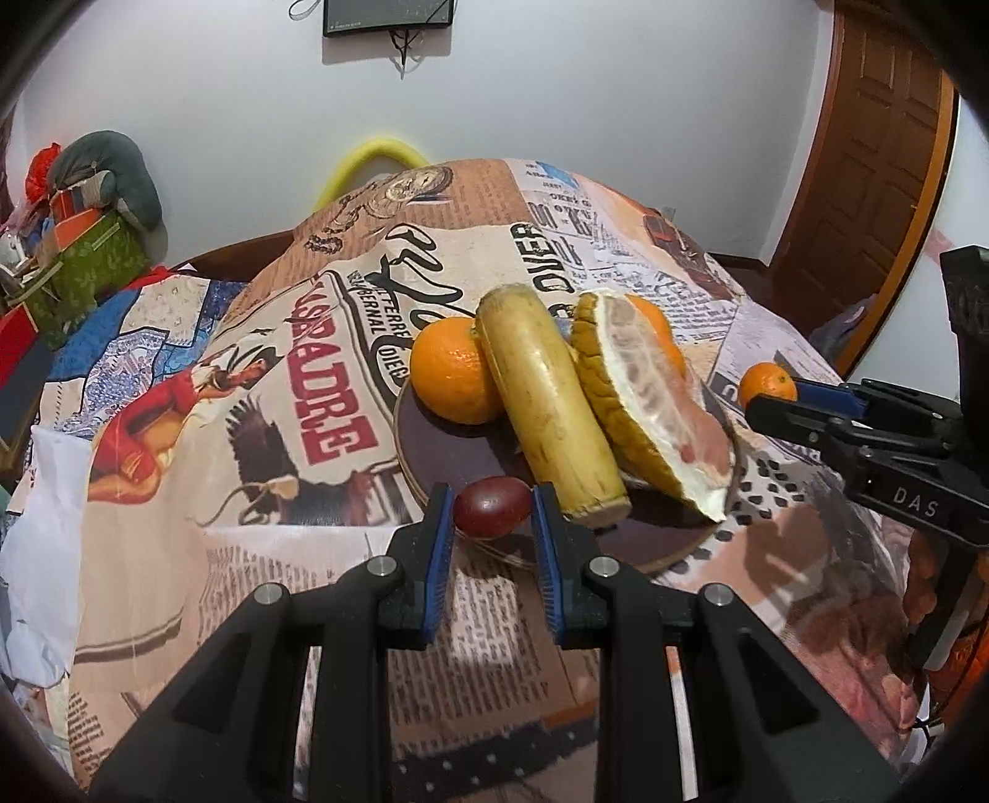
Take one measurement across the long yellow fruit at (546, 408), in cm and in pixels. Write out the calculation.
True size ≈ 3.1 cm
Opposite edges: (511, 424), (583, 393)
Size in the image = √((583 - 511)² + (424 - 393)²) = 78 px
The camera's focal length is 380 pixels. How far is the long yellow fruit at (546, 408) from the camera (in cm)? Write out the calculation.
Distance from the camera = focal length × true size / size in the image = 380 × 3.1 / 78 = 15.1 cm
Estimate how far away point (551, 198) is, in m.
0.472
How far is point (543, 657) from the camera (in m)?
0.127
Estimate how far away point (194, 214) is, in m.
0.940
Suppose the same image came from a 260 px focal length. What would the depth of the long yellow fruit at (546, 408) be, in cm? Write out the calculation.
Distance from the camera = focal length × true size / size in the image = 260 × 3.1 / 78 = 10.3 cm
